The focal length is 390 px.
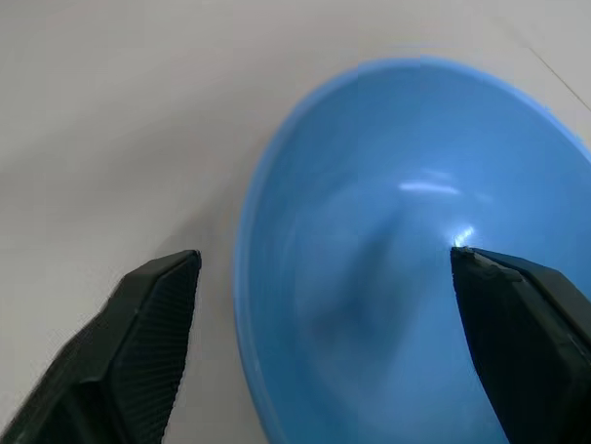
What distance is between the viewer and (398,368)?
129 mm

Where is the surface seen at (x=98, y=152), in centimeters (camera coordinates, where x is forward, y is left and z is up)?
(12.8, 6.6, 2.3)

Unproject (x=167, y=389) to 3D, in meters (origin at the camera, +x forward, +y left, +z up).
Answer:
(0.076, 0.026, -0.033)

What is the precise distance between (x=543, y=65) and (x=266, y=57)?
18.7 centimetres

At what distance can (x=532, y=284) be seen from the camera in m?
0.07

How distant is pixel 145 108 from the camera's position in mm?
138

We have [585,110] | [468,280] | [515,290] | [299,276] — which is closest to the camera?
[515,290]

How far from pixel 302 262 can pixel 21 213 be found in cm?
8.8

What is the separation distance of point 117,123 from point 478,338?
0.13 metres

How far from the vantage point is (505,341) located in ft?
0.25

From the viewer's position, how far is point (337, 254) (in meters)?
0.13

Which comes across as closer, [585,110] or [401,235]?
[401,235]

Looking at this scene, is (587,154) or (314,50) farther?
(314,50)

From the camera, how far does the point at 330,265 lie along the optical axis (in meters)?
0.13

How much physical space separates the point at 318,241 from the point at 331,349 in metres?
0.04

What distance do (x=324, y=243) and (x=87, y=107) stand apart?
94 millimetres

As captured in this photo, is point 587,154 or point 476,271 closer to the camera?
point 476,271

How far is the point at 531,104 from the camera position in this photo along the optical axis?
0.14 metres

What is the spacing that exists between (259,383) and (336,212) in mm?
71

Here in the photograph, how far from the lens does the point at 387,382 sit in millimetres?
126

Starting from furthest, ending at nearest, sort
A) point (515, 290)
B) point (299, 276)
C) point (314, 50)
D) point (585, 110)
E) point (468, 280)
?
1. point (585, 110)
2. point (314, 50)
3. point (299, 276)
4. point (468, 280)
5. point (515, 290)

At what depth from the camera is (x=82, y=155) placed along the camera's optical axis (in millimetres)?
126

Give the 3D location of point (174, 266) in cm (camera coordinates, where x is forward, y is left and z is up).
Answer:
(8.4, 2.7, -1.0)
